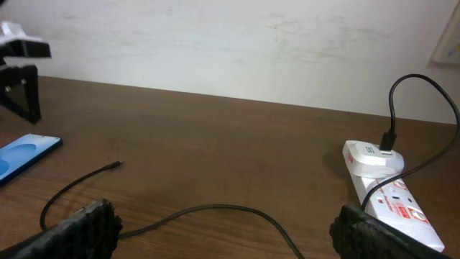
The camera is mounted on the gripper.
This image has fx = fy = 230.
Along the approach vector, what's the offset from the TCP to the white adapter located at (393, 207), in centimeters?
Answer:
15.0 cm
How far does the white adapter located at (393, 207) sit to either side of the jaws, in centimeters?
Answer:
20.4 cm to the right
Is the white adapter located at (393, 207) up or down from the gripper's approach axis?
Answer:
down
